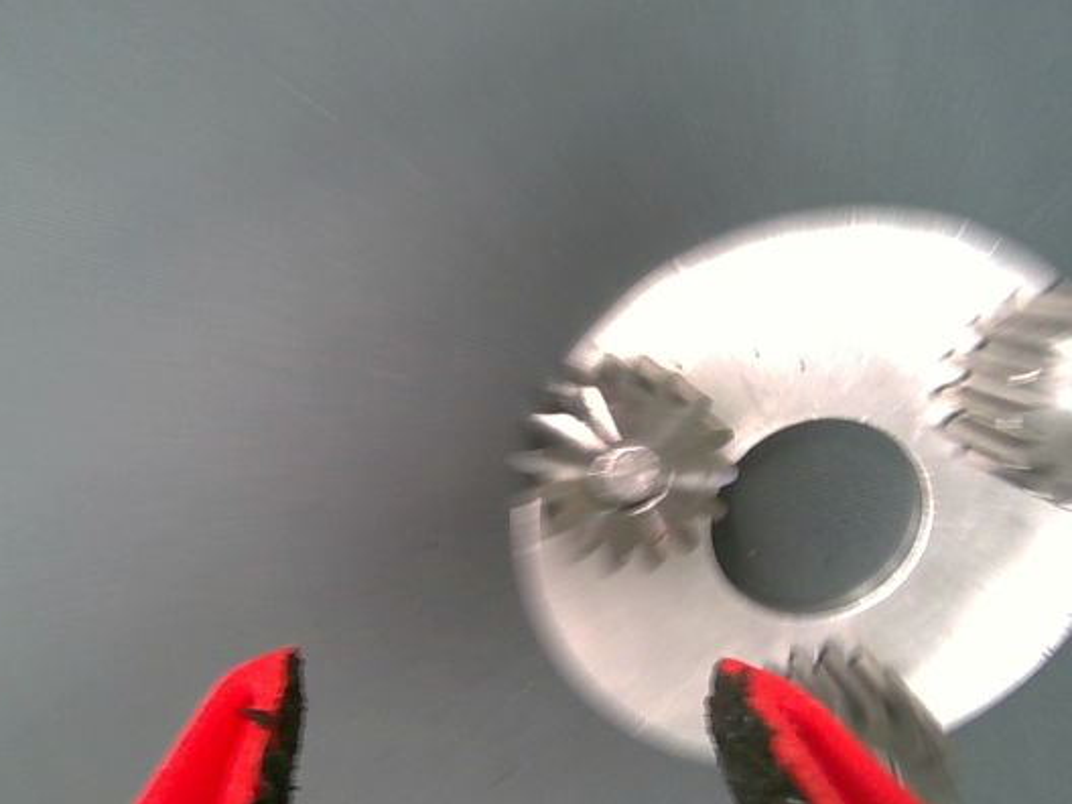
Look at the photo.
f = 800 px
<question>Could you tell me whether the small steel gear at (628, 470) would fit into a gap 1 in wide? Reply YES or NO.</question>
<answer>NO</answer>
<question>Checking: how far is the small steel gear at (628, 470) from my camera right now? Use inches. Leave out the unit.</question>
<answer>7.6</answer>
